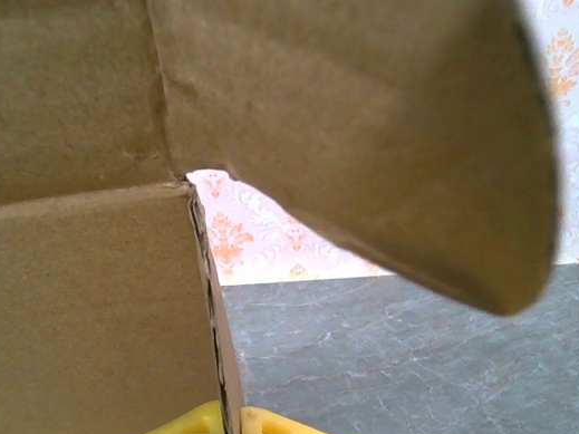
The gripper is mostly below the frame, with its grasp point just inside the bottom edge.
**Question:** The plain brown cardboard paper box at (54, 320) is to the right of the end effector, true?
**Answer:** No

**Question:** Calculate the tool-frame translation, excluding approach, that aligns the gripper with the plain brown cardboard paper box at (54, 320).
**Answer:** Left by 4.0 cm, up by 2.1 cm

